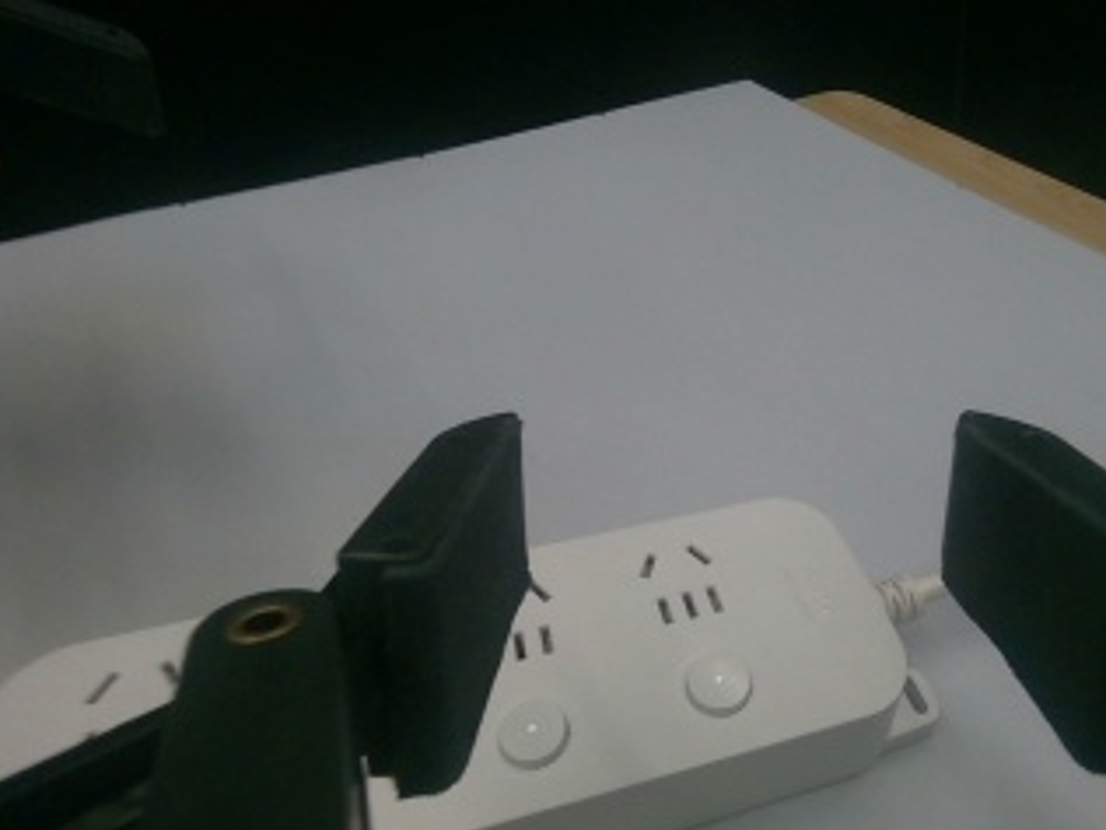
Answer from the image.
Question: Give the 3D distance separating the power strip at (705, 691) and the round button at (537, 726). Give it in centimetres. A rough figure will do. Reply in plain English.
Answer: The real-world distance between the power strip at (705, 691) and the round button at (537, 726) is approximately 4 cm.

